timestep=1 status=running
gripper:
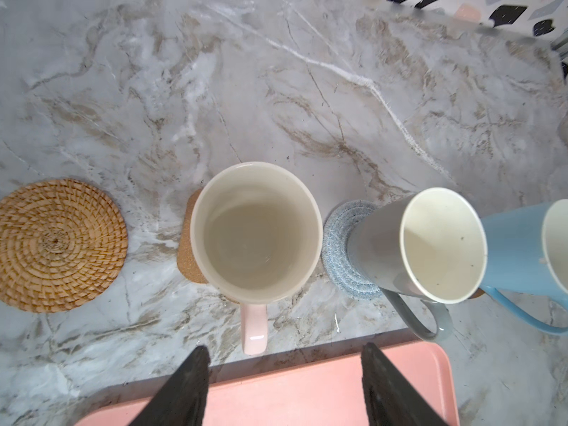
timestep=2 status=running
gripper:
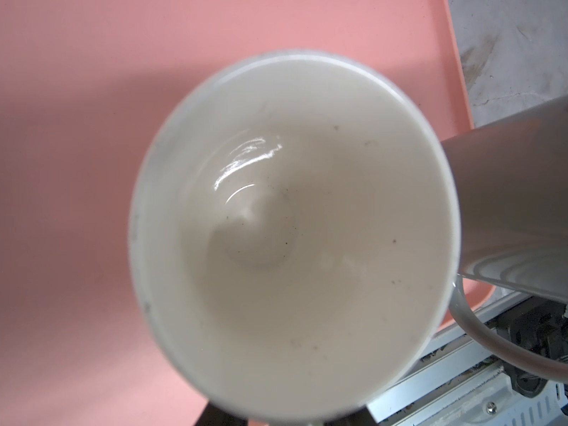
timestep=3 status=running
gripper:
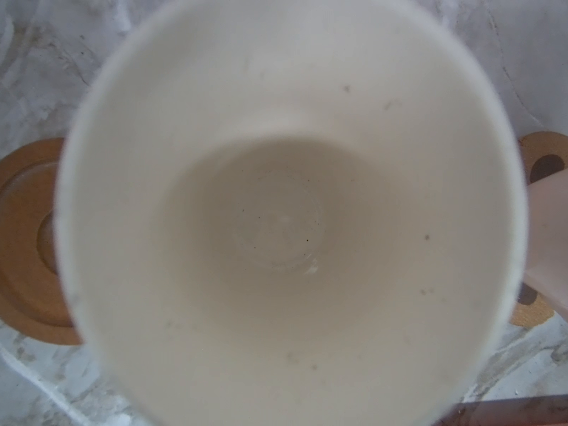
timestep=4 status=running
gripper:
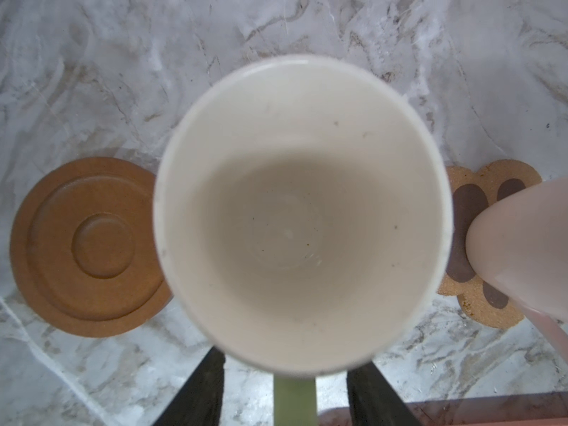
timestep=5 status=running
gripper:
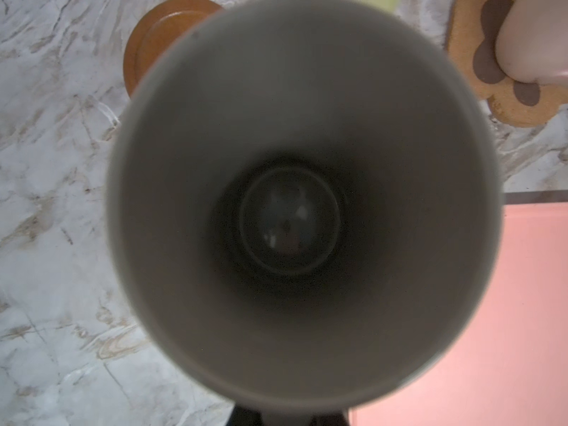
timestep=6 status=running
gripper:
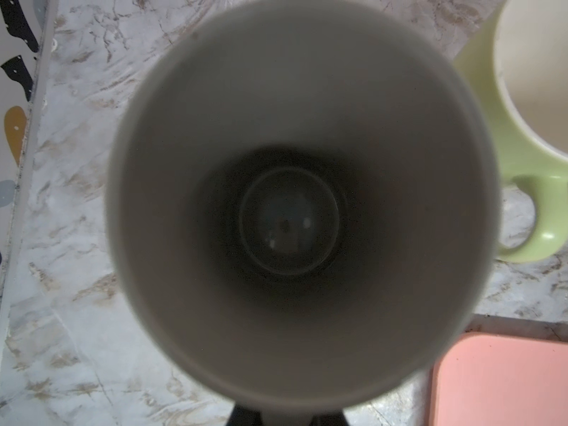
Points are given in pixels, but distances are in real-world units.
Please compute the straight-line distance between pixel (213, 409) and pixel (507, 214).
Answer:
roughly 29.0cm
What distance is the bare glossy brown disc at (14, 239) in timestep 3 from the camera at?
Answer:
roughly 13.5cm
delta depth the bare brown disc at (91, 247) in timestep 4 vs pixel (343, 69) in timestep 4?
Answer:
roughly 8.7cm
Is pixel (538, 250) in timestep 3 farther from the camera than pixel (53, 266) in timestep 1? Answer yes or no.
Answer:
no
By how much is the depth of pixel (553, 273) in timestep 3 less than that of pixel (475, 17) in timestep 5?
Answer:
8.7cm
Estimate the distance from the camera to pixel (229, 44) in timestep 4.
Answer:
roughly 18.5cm
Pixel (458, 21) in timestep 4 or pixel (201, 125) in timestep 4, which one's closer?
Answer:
pixel (201, 125) in timestep 4
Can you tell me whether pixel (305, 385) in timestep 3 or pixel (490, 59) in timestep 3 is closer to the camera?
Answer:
pixel (305, 385) in timestep 3
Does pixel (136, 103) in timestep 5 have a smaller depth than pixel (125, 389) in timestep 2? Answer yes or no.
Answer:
yes
